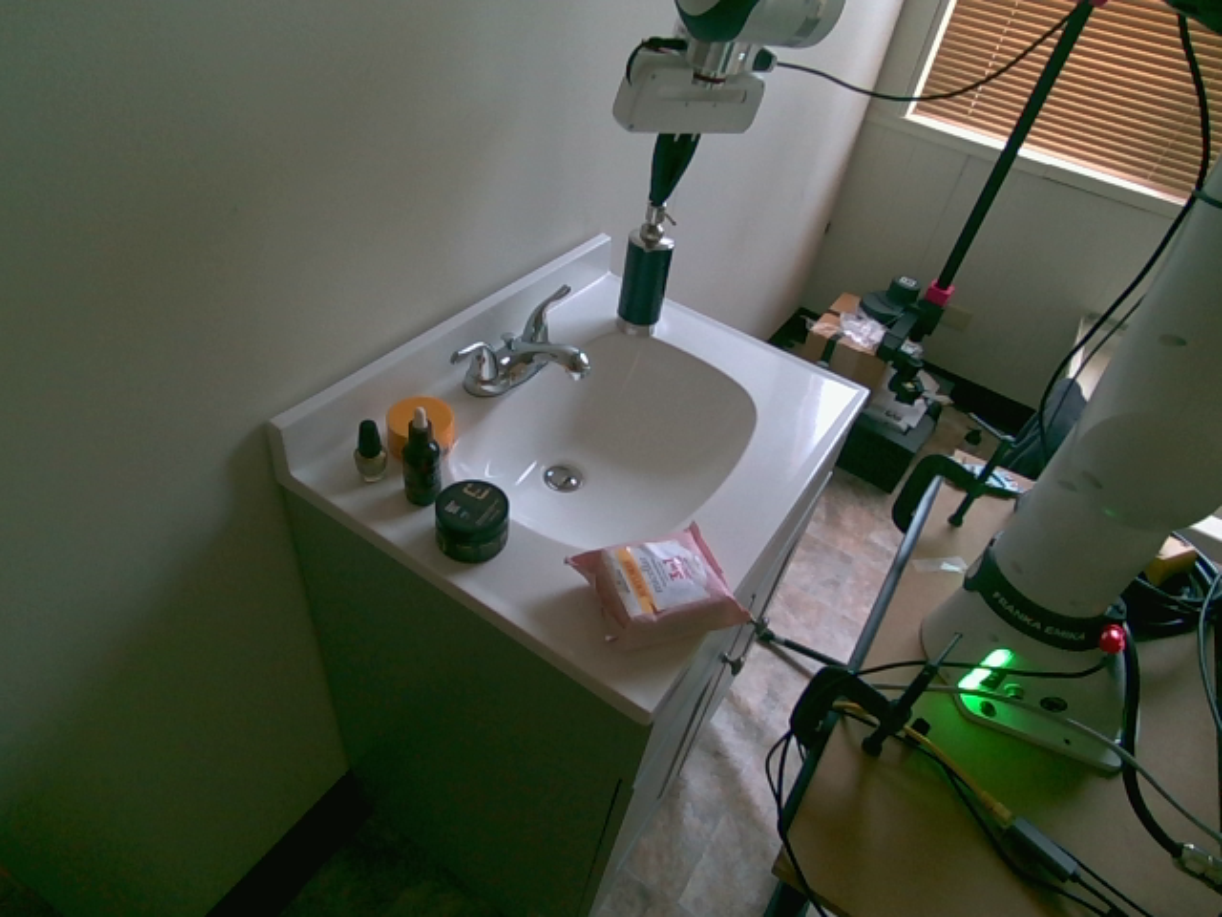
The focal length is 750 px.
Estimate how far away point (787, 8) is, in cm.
70.3
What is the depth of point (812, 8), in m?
0.718
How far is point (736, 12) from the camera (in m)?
0.673
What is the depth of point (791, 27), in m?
0.725
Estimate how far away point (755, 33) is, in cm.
71.3
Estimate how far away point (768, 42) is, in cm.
74.3
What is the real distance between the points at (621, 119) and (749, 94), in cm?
17.9
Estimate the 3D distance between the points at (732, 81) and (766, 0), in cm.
20.7
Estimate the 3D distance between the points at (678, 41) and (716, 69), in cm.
5.2
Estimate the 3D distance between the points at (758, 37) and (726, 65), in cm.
11.0
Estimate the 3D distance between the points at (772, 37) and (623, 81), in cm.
17.5
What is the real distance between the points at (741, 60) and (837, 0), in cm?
13.1
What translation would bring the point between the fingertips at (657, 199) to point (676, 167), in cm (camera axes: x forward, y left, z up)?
-3.7, -2.1, 2.8
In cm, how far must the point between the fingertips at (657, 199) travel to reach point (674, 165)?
5.4
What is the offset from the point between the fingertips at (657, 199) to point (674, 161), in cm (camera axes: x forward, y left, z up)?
-4.6, -1.8, 3.1
